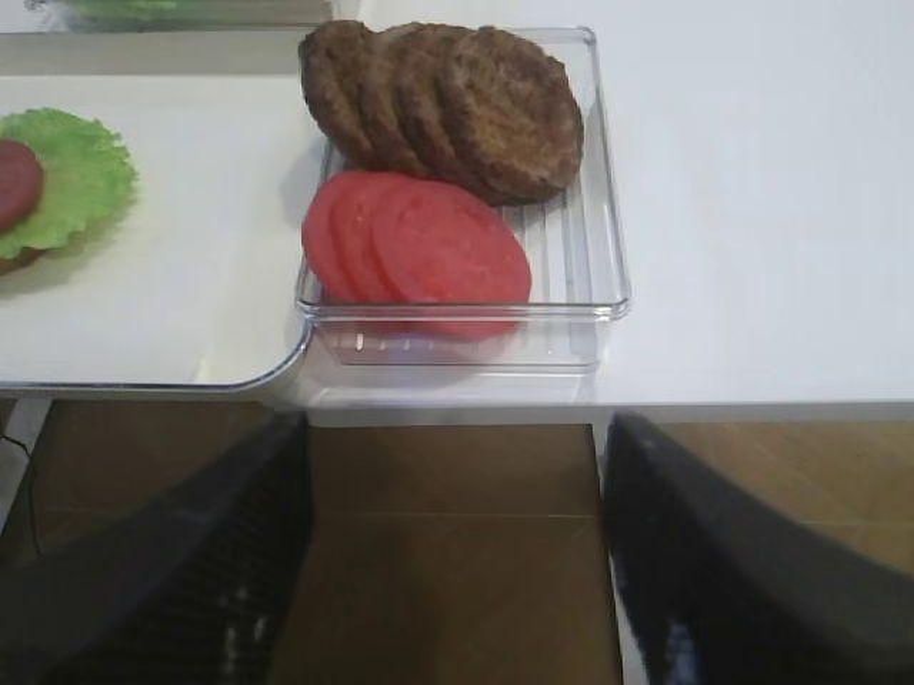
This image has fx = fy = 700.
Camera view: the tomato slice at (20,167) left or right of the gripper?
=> left
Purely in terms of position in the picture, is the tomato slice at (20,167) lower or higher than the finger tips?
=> higher
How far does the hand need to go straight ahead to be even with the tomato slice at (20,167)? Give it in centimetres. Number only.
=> 25.0
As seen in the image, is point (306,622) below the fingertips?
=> yes
